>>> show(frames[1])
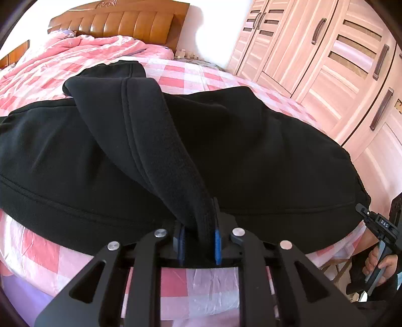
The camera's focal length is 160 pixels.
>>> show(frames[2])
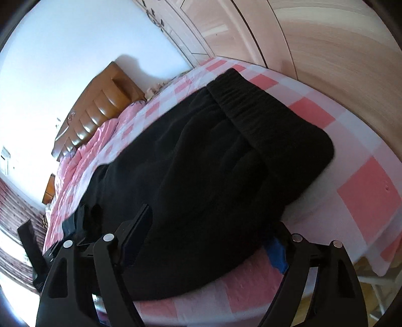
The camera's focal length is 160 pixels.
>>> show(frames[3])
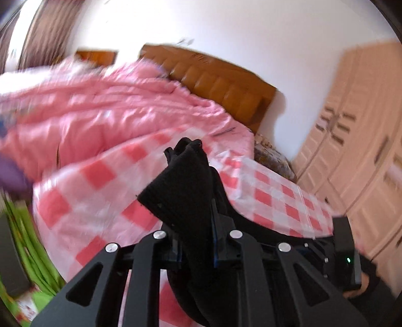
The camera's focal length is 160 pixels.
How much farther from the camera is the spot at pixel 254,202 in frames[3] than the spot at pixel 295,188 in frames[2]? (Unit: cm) 29.1 centimeters
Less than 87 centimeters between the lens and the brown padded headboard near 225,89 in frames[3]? no
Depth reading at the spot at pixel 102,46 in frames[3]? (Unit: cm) 182.9 centimeters
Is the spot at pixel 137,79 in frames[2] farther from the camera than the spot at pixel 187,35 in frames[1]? yes
